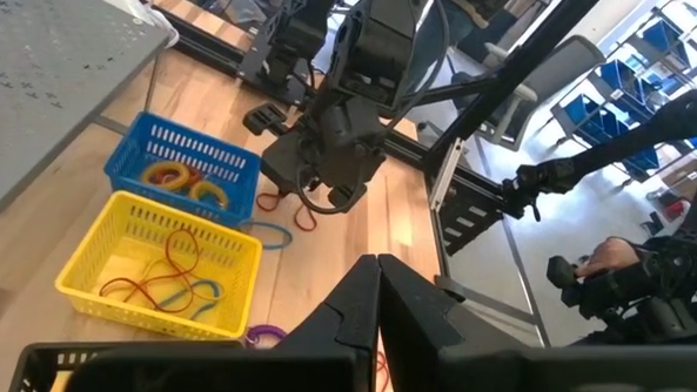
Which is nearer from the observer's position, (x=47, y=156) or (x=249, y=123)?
(x=47, y=156)

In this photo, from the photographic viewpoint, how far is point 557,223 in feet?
10.980

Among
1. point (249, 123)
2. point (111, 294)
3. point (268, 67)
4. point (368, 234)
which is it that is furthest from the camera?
point (268, 67)

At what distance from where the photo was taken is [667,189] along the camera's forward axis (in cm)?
420.2

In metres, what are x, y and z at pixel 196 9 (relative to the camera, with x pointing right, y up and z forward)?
(-0.304, 0.373, 0.762)

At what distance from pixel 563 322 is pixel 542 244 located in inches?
27.92

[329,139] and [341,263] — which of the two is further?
[341,263]

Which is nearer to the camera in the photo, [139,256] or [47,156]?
[47,156]

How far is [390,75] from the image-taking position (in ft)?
1.277

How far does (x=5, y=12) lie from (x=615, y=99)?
516.4cm

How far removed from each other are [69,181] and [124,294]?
15.0 centimetres

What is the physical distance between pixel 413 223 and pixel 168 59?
501 mm

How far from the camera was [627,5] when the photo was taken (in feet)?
13.154

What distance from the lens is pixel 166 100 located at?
56.3 cm

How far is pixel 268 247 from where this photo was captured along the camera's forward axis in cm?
48.6

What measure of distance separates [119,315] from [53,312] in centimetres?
6.0

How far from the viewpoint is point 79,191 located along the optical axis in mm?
405

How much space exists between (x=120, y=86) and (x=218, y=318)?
9.37 inches

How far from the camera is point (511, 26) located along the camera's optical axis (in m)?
3.523

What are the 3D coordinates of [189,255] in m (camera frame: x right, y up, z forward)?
(-0.173, -0.065, 0.412)

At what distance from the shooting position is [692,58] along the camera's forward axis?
389.0 cm

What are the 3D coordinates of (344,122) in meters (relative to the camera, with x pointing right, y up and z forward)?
(-0.004, 0.072, 0.377)

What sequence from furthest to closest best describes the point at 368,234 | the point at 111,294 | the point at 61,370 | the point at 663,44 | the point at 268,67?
the point at 663,44
the point at 268,67
the point at 368,234
the point at 111,294
the point at 61,370
